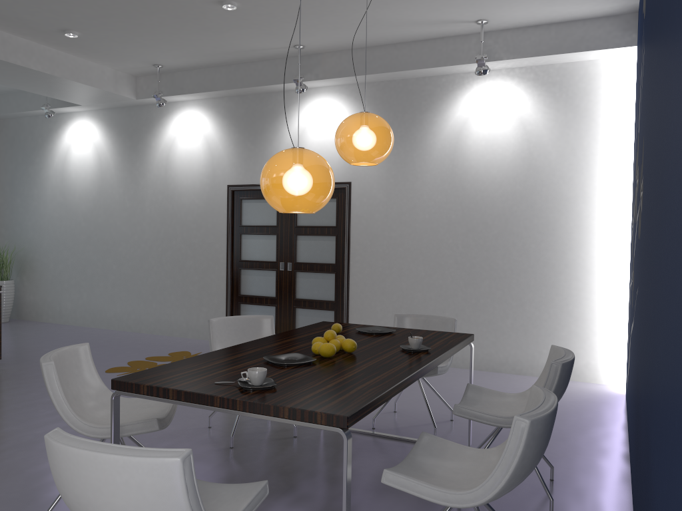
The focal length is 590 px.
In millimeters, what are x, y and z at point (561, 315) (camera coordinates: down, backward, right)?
(611, -5987, 2231)

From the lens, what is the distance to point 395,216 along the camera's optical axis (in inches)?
264

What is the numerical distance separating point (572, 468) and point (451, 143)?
3753 millimetres

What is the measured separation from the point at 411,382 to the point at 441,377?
11.2 ft

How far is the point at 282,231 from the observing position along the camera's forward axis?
24.2ft

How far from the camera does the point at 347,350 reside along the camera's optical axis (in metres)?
3.19

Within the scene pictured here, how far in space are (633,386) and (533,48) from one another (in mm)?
3511

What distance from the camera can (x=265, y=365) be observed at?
2868mm

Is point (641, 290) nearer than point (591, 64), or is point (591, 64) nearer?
point (641, 290)

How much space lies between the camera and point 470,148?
6.34 m

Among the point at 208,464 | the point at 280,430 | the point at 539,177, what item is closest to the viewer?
the point at 208,464

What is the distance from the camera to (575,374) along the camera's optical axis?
19.5 feet

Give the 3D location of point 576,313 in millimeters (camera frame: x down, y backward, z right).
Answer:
(578, -5926, 2362)

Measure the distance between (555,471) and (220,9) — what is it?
4728mm

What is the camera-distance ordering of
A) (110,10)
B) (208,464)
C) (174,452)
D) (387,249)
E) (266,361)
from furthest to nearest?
(387,249) → (110,10) → (208,464) → (266,361) → (174,452)

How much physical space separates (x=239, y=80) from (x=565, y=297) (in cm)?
451

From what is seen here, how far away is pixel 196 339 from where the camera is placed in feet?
26.1

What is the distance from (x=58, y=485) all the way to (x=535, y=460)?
1.61 m

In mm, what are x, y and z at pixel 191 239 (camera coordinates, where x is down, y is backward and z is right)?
(-210, -7942, -2010)

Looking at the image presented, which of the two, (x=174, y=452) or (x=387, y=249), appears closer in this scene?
(x=174, y=452)

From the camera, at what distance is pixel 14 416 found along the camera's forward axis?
4496 millimetres

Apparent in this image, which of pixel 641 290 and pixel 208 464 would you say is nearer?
pixel 641 290

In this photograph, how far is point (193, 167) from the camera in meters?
7.91
